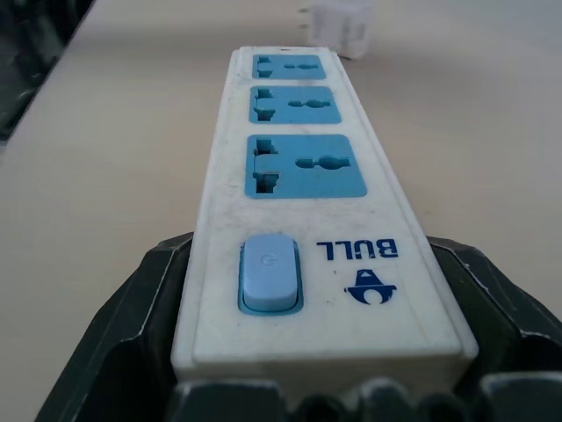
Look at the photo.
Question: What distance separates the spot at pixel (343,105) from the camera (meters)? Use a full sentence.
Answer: The distance from the camera to the spot at pixel (343,105) comes out to 0.125 m.

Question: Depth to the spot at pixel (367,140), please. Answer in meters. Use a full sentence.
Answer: The distance from the camera to the spot at pixel (367,140) is 0.108 m.

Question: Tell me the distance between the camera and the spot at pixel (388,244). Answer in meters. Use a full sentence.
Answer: Relative to the camera, the spot at pixel (388,244) sits at a depth of 0.074 m.

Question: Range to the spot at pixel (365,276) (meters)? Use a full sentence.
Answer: The camera sees the spot at pixel (365,276) at a depth of 0.069 m.

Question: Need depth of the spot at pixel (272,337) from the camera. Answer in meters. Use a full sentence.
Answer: Seen from the camera, the spot at pixel (272,337) lies at a depth of 0.061 m.

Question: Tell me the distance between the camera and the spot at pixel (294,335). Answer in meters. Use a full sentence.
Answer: The spot at pixel (294,335) is at a depth of 0.061 m.

